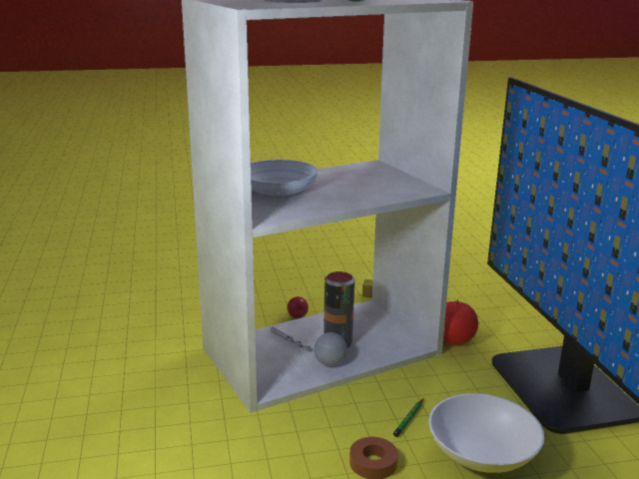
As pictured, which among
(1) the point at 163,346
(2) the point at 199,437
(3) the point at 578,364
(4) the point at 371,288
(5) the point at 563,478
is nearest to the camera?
(5) the point at 563,478

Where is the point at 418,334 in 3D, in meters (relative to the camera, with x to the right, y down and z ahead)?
(0.183, 0.175, 1.309)

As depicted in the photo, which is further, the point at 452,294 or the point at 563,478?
the point at 452,294

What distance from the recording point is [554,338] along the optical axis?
52.37 inches

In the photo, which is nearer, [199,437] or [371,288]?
[199,437]

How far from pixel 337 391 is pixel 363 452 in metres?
0.167

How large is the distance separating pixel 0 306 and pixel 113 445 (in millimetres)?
539

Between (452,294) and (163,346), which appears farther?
(452,294)

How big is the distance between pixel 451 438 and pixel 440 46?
598mm

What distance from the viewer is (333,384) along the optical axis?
1175 millimetres

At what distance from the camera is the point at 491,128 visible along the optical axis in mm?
2839

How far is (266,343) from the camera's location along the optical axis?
128.0 cm

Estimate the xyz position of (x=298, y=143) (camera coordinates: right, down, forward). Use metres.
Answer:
(-0.078, -0.352, 2.598)

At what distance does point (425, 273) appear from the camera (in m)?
1.254

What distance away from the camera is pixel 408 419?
42.80 inches

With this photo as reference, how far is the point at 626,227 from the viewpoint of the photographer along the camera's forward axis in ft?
3.213

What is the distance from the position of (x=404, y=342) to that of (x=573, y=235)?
359 millimetres

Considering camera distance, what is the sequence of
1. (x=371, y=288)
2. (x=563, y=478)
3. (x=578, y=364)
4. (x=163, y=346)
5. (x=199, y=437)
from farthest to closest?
(x=371, y=288), (x=163, y=346), (x=578, y=364), (x=199, y=437), (x=563, y=478)

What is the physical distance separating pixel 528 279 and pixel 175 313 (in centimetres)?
67.5

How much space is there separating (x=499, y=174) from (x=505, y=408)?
0.459m

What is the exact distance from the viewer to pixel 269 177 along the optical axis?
1190mm

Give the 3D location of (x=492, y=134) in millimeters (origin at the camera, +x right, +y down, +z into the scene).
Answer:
(670, -407, 2750)

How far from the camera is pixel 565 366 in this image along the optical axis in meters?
1.178
